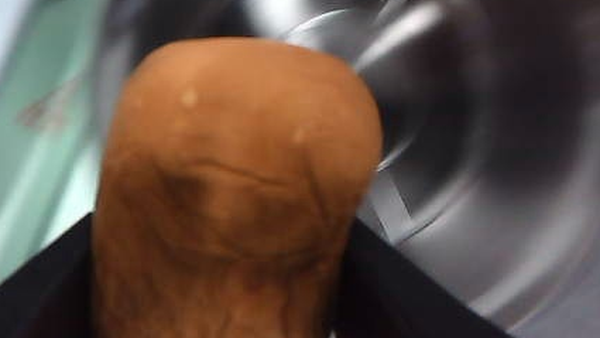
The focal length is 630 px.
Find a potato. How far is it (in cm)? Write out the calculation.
Pixel: (243, 154)
Edge pixels: (95, 216), (340, 257)
Size in pixels = √((340 - 95)² + (257 - 216)²) = 248 px
Real size ≈ 3.9 cm
Distance = focal length · real size / size in pixels = 630 · 3.9 / 248 = 9.9 cm
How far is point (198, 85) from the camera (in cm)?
10.4
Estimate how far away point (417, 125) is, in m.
0.219
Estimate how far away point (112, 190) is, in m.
0.102
